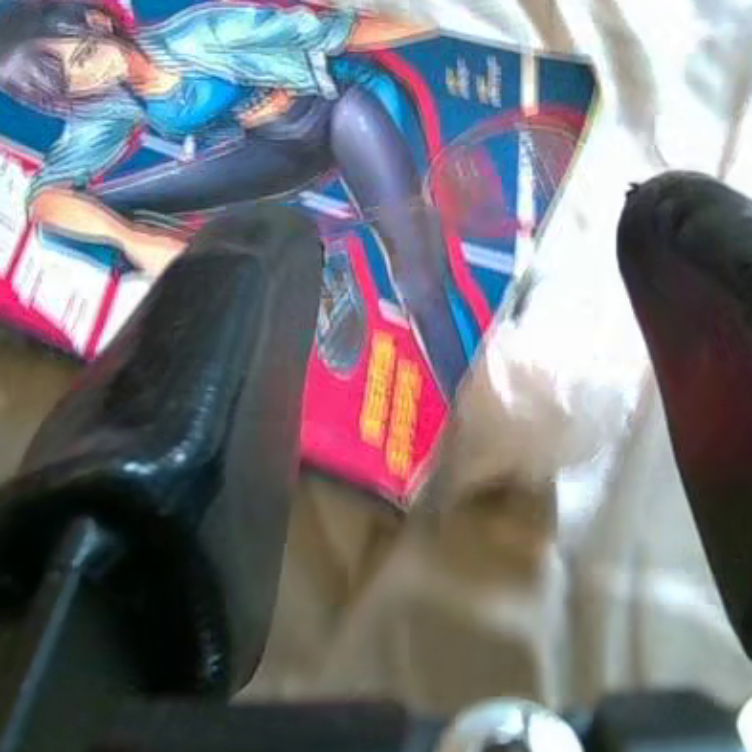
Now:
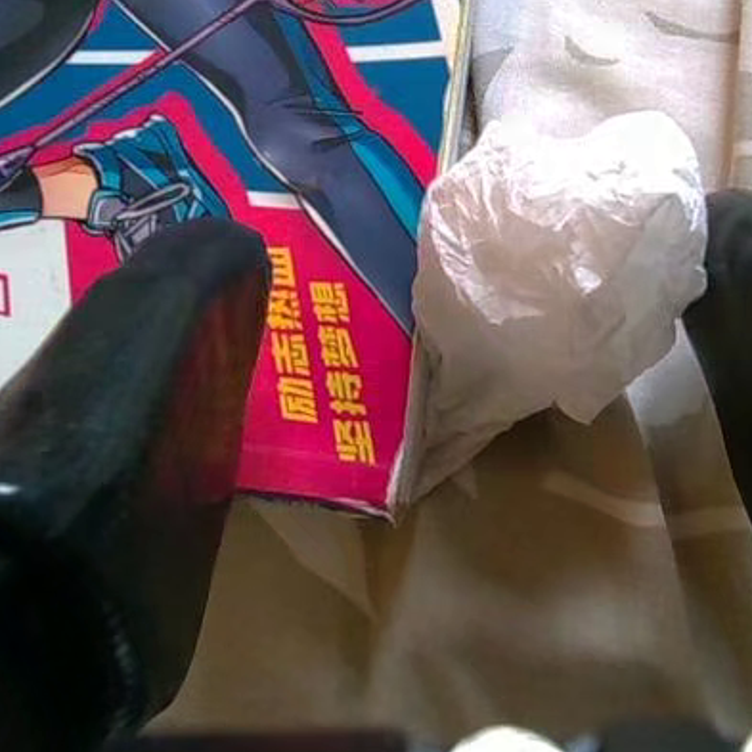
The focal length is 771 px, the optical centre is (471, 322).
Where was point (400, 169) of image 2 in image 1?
[471, 321]
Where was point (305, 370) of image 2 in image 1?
[382, 416]
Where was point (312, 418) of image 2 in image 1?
[379, 445]
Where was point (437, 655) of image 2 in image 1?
[398, 609]
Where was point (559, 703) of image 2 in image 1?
[462, 657]
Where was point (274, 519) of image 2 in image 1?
[327, 498]
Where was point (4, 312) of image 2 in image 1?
hidden
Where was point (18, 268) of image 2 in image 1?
hidden
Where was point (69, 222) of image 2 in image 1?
hidden
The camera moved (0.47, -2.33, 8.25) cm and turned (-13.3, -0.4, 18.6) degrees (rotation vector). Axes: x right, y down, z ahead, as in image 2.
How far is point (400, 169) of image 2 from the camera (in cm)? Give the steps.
Match in image 1: (471, 321)
Lens distortion: small
With the camera's turn undone = (471, 321) rotated by (13.3, 0.4, -18.6) degrees = (447, 141)
Disparity in x = 447 − 400 = 47 px
Pixels from centre = 447 − 471 = -24 px
Depth = (focal length × move right − pixels from centre × move ahead) / disparity = (771 × 0.47 − (-24) × 8.25) / 47 = (362.37 − (-198)) / 47 = 560.37 / 47 = 11.9 cm
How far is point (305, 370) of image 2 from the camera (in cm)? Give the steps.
Match in image 1: (382, 416)
Lens distortion: small
With the camera's turn undone = (382, 416) rotated by (13.3, 0.4, -18.6) degrees = (393, 262)
Disparity in y = 262 − 370 = -108 px
Pixels from centre = 262 − 322 = -60 px
Depth = (focal length × move down − pixels from centre × move ahead) / disparity = (771 × (-2.33) − (-60) × 8.25) / (-108) = (-1796.43 − (-495)) / (-108) = -1301.43 / (-108) = 12.1 cm
